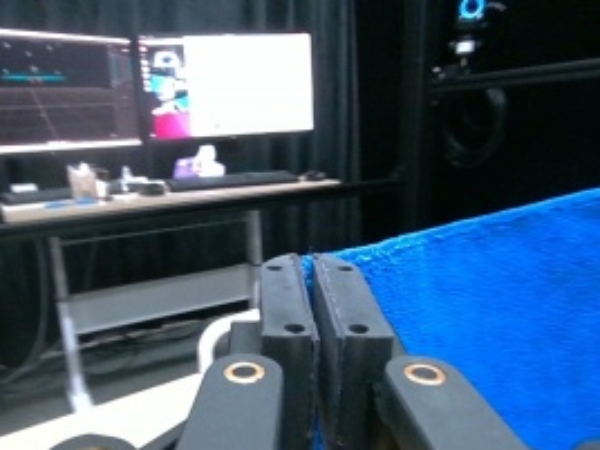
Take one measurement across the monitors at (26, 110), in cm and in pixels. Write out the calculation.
Actual size ≈ 35.2 cm
Edge pixels: (26, 32), (26, 153)
Size in the image = 153 - 32 = 121 px
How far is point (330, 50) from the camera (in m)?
2.38
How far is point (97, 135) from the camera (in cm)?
160.0
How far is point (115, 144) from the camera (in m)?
1.64
